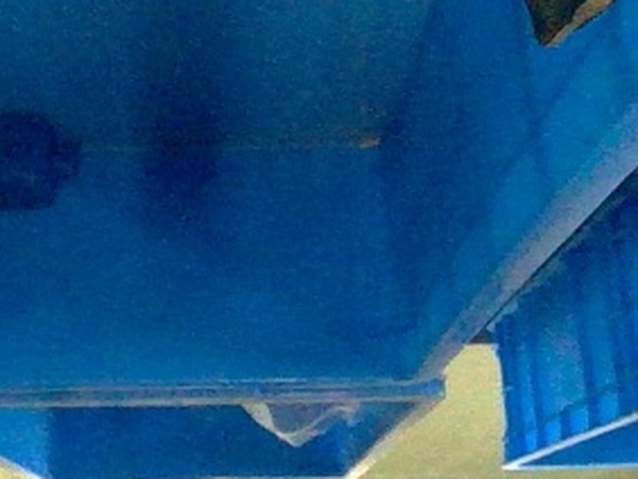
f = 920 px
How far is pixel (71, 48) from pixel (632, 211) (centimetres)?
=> 42.9 centimetres
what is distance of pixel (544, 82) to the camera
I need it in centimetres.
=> 29.8 centimetres
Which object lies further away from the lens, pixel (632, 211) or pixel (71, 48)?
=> pixel (632, 211)
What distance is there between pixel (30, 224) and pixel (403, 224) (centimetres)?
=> 22.6 centimetres
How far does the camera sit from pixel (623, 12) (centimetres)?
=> 24.2 centimetres
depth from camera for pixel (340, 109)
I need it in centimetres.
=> 54.8 centimetres
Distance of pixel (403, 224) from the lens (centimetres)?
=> 52.4 centimetres
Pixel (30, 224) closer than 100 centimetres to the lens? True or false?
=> true
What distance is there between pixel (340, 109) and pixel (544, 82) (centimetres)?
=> 25.9 centimetres
